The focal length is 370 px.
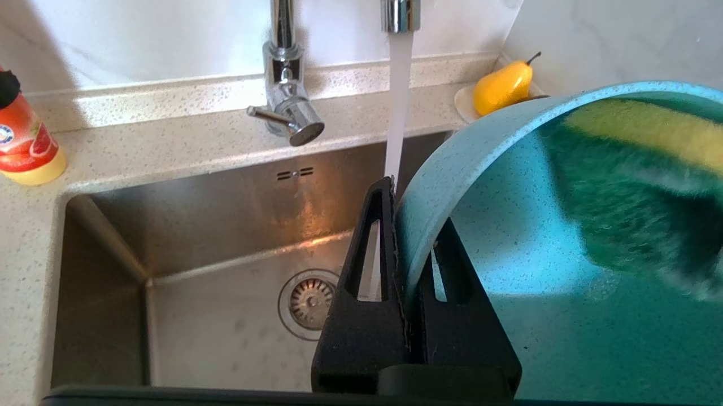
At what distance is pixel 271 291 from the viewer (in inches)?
22.24

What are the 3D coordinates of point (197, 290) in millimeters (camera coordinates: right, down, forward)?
(-247, 125, 551)

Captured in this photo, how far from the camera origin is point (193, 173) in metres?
0.43

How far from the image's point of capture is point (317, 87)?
0.52m

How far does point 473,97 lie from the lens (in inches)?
21.92

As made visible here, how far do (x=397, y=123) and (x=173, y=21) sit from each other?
0.31 metres

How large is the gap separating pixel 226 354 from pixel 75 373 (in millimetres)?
200

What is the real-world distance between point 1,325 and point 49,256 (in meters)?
0.06

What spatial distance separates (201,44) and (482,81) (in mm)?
385

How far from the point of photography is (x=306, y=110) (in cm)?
40.6

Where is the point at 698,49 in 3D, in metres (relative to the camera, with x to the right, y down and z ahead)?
(0.365, -0.171, 0.391)

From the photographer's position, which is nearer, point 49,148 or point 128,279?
point 49,148

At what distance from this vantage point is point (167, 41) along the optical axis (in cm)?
41.5

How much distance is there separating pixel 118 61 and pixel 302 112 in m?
0.22

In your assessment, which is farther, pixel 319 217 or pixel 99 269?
pixel 319 217

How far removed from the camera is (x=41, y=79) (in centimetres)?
39.7

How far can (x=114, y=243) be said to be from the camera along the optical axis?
457 mm

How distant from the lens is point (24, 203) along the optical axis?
1.194ft

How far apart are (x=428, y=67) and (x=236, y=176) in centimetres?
33.6

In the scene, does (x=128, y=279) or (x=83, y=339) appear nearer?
(x=83, y=339)

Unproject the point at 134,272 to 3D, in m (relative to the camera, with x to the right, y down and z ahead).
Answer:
(-0.320, 0.092, 0.513)
